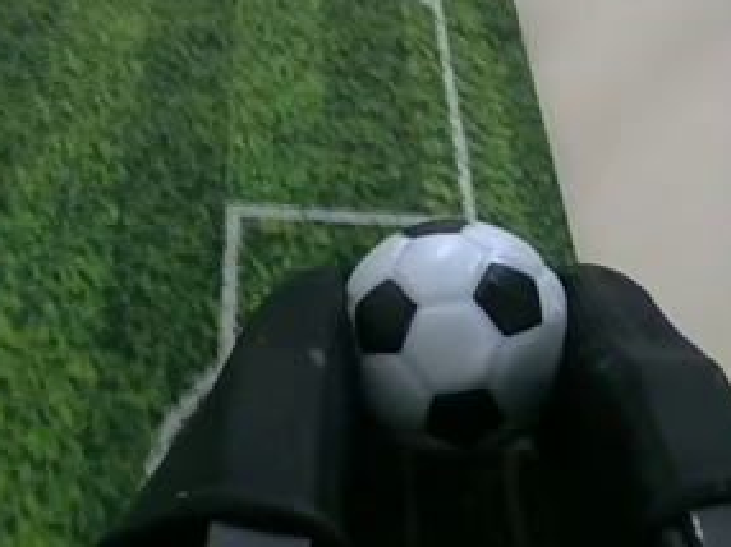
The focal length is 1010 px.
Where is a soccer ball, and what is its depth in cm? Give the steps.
Pixel: (451, 331)
Edges: (444, 225), (481, 436)
Size in pixels = sqrt((481 - 444)^2 + (436 - 225)^2) = 214 px
Actual size: about 1.9 cm
Distance from the camera = focal length * actual size / size in pixels = 1010 * 1.9 / 214 = 9.0 cm
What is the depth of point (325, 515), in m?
0.06
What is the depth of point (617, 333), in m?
0.08
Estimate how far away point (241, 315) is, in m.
0.12
